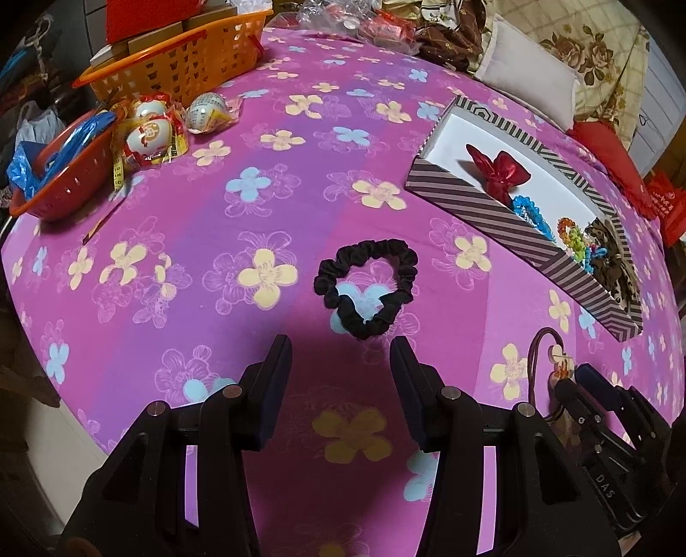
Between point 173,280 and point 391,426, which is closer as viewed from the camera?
point 391,426

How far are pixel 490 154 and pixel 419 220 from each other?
0.185 m

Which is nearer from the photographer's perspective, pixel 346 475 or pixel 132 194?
pixel 346 475

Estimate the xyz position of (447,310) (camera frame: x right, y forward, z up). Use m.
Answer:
(0.073, 0.169, -0.021)

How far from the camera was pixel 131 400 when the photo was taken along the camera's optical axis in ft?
0.383

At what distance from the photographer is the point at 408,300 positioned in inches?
6.56

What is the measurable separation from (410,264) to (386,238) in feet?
0.107

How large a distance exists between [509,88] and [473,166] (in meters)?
0.711

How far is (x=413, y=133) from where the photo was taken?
26.8 centimetres

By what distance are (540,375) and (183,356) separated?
0.253 m

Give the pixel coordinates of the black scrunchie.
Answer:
[366,285]

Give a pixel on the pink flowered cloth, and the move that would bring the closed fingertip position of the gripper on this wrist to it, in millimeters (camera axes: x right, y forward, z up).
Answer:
(300, 180), offset (-33, 79, 119)

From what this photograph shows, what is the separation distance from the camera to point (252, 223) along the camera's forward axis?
0.185m

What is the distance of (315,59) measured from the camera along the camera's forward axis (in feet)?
1.211

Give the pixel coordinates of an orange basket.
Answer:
(180, 64)

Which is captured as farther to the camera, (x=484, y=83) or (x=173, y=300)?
(x=484, y=83)

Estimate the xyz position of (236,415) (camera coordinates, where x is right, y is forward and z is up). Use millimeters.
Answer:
(-32, 70, -42)

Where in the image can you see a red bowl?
(64, 180)

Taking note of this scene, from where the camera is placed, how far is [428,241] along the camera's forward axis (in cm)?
19.4

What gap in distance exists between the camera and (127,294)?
148 millimetres

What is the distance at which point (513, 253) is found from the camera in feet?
0.656
